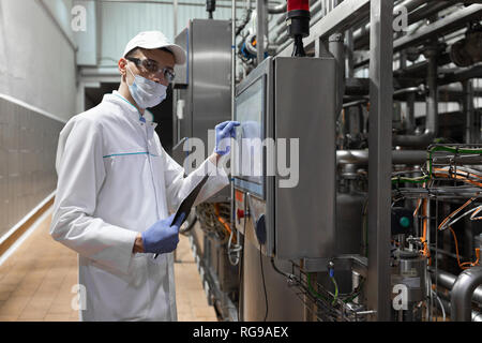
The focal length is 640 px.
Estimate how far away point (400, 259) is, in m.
2.010
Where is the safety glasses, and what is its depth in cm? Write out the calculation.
Location: (153, 68)
Edge pixels: (126, 57), (175, 76)
Span in the image = sqrt((175 - 126)^2 + (76 - 57)^2) = 53 px
Actual span ≈ 16.3 cm
Depth = focal length * actual span / span in the image = 640 * 16.3 / 53 = 196.8 cm
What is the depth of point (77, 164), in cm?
189.0
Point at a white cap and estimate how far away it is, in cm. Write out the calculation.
Location: (155, 44)
Edge pixels: (132, 39), (184, 51)
Span in the image = sqrt((184 - 132)^2 + (51 - 39)^2) = 53 px
Actual span ≈ 16.8 cm
Depth = focal length * actual span / span in the image = 640 * 16.8 / 53 = 202.9 cm
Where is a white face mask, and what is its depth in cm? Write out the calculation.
Location: (146, 91)
Edge pixels: (127, 69), (162, 101)
Span in the image = sqrt((162 - 127)^2 + (101 - 69)^2) = 47 px
Actual span ≈ 14.8 cm
Depth = focal length * actual span / span in the image = 640 * 14.8 / 47 = 201.5 cm
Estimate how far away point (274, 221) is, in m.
1.998
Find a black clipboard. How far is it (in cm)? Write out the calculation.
Location: (187, 203)
Edge pixels: (154, 257), (207, 175)
Span in the image = sqrt((207 - 154)^2 + (257 - 175)^2) = 98 px
Actual span ≈ 30.2 cm
Depth = focal length * actual span / span in the image = 640 * 30.2 / 98 = 197.2 cm
